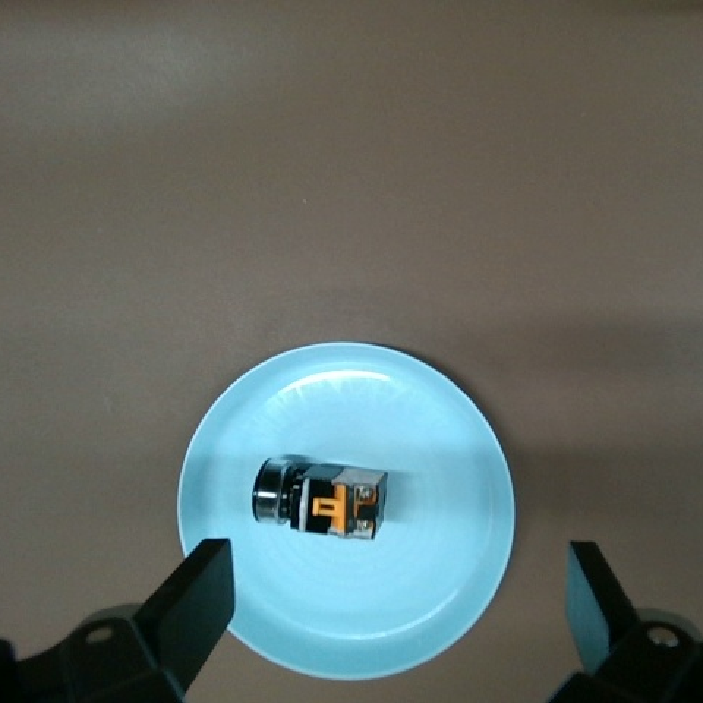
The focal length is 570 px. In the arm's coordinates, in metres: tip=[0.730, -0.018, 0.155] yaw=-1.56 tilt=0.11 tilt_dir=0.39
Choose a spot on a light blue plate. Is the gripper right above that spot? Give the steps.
Light blue plate: pixel (445, 438)
Going straight down, the gripper lands at: (429, 472)
Offset right in the image: about 0.010 m
Offset up in the image: about 0.019 m
Image right, in the arm's axes = (cos(yaw), sin(yaw)) = (cos(-1.56), sin(-1.56)) = (0.011, -1.000)
Image up, in the arm's axes = (-sin(yaw), cos(yaw)) = (1.000, 0.011)
Move = offset right * image right + offset up * image up = 0.010 * (0.011, -1.000) + 0.019 * (1.000, 0.011) = (0.019, -0.010) m
Goal = tip + move = (0.730, -0.018) + (0.019, -0.010) = (0.749, -0.028) m
Length of the move = sqrt(0.019^2 + (-0.010)^2) = 0.021 m
Lined up (within 0.02 m)? 0.021 >= 0.02, so no
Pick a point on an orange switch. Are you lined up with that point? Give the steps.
Orange switch: pixel (320, 506)
Going straight down, the gripper lands at: (429, 472)
Offset right in the image: about -0.054 m
Offset up in the image: about -0.011 m
Image right, in the arm's axes = (cos(yaw), sin(yaw)) = (cos(-1.56), sin(-1.56)) = (0.011, -1.000)
Image up, in the arm's axes = (-sin(yaw), cos(yaw)) = (1.000, 0.011)
Move = offset right * image right + offset up * image up = -0.054 * (0.011, -1.000) + (-0.011) * (1.000, 0.011) = (-0.012, 0.054) m
Goal = tip + move = (0.730, -0.018) + (-0.012, 0.054) = (0.718, 0.036) m
Length of the move = sqrt((-0.012)^2 + 0.054^2) = 0.055 m
Lined up (within 0.02 m)? 0.055 >= 0.02, so no
